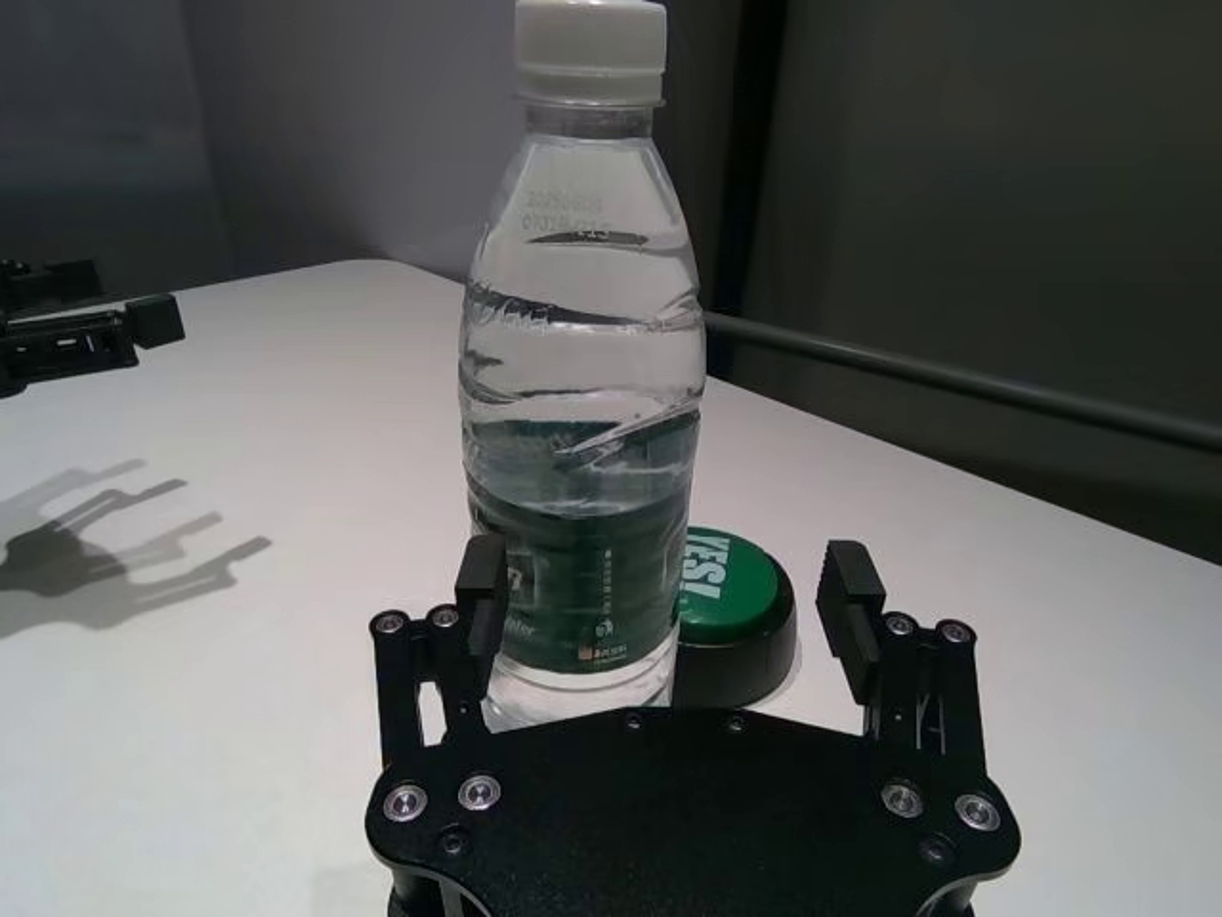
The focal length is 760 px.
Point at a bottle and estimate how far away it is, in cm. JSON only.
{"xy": [585, 383], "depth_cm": 16.8}
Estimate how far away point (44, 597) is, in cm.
31.5
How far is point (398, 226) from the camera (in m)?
0.803
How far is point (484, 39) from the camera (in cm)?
64.4
